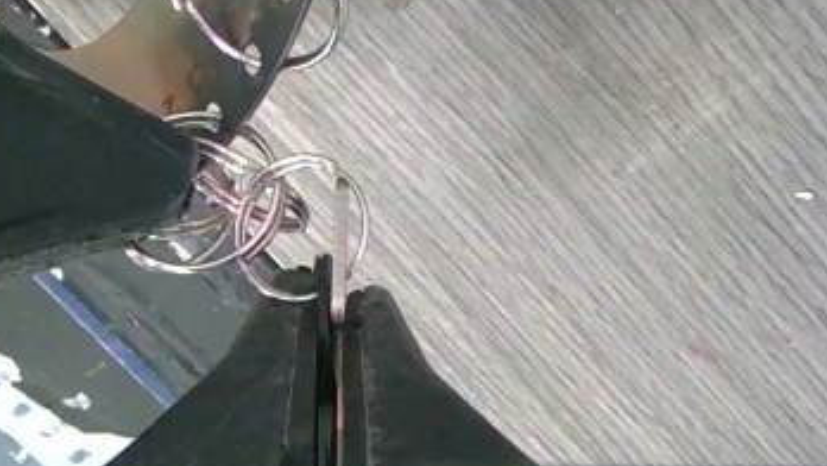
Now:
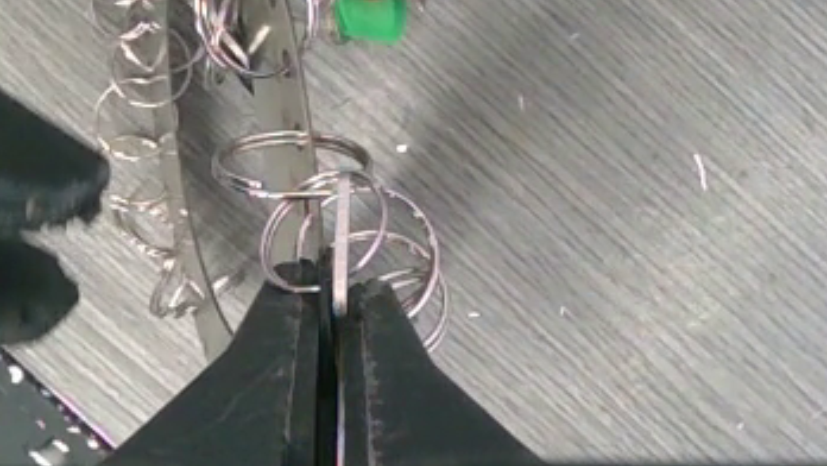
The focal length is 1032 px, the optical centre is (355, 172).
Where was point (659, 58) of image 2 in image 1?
out of view
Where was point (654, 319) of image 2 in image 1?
out of view
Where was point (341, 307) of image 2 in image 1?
on the gripper
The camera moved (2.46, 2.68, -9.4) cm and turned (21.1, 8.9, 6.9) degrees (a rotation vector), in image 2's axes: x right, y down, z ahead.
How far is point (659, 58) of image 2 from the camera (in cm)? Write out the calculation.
Match in image 1: out of view, so can't triangulate
Depth ≈ 25.7 cm
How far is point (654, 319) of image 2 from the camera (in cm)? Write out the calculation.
Match in image 1: out of view, so can't triangulate
Depth ≈ 27.1 cm
